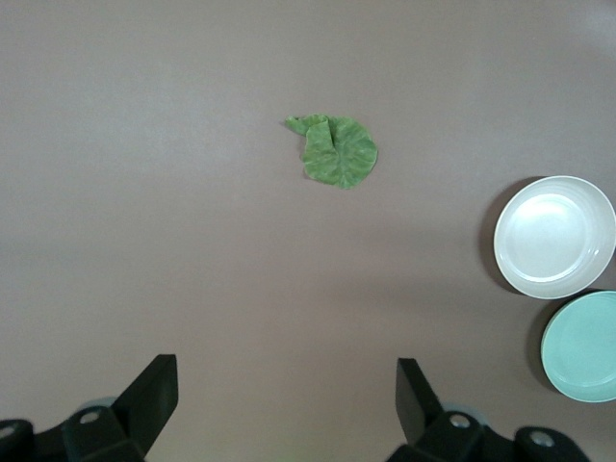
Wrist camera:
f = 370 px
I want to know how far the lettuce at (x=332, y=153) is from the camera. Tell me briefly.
About 57.3 cm.
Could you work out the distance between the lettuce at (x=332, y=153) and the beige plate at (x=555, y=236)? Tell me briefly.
Around 38.9 cm, point to point.
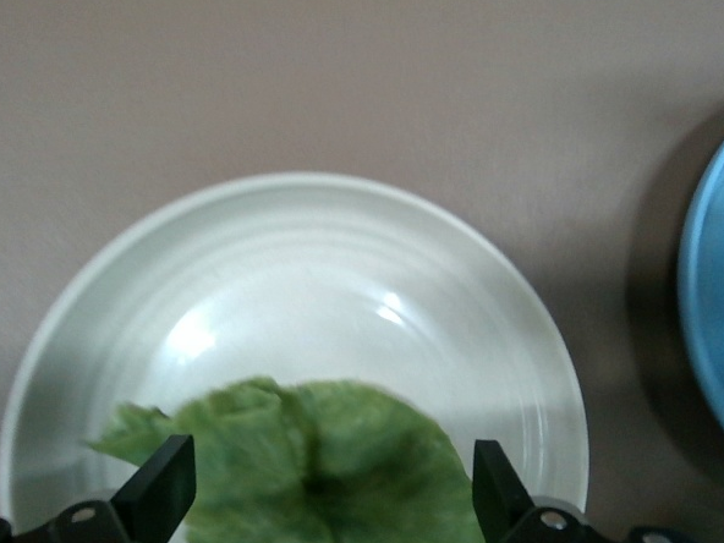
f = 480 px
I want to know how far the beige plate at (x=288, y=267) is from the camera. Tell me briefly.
About 18.2 cm.
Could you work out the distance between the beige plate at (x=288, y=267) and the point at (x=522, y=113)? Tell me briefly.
Around 11.9 cm, point to point.
